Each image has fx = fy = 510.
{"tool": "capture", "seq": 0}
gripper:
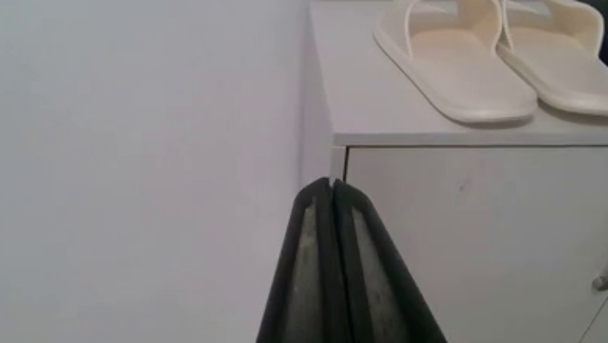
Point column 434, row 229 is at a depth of 319 millimetres.
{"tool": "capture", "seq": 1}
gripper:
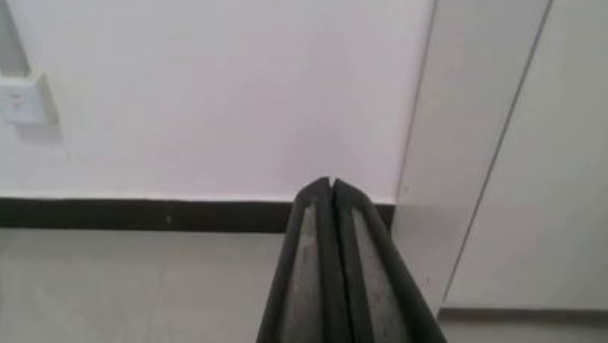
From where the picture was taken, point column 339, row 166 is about 692 millimetres away.
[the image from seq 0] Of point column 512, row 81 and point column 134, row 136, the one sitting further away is point column 134, row 136.
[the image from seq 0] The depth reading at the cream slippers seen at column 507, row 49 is 343 millimetres.
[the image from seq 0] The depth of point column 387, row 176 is 291 millimetres.
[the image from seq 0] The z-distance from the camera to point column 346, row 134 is 275 millimetres.
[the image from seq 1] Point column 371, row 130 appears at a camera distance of 660 millimetres.
